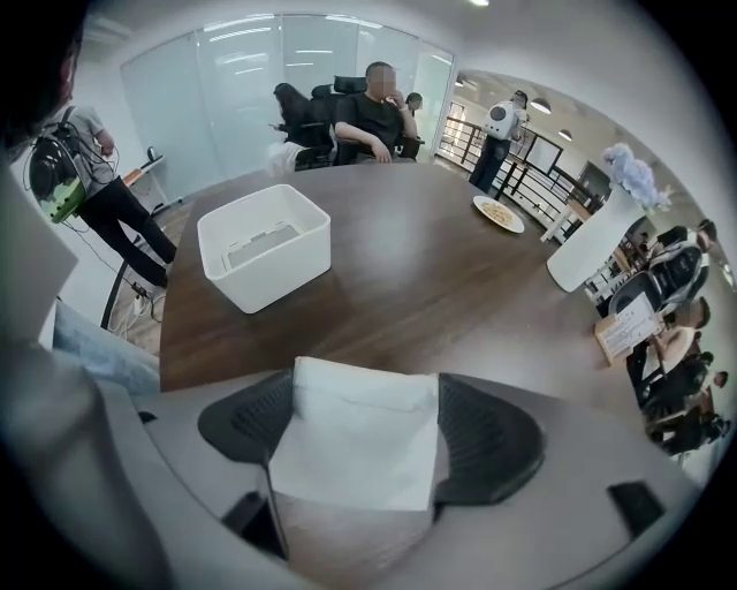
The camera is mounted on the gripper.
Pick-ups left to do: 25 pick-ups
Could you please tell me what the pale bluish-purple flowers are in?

The flowers are in the white vase.

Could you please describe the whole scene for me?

A gripper with dark pads holds a white, cloth- or paper-like item above a dark wooden table in a busy indoor space. A white bin, a plate of food and a white vase of flowers are on the table. Several people are sitting or standing around the room, and some of them wear backpack-like gear.

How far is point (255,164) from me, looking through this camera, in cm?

Roughly 218.5 cm

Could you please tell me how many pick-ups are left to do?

25 pick-ups

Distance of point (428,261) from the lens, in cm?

Roughly 25.2 cm

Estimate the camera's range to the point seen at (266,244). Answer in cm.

Roughly 23.5 cm

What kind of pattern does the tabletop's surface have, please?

A wood-grain pattern

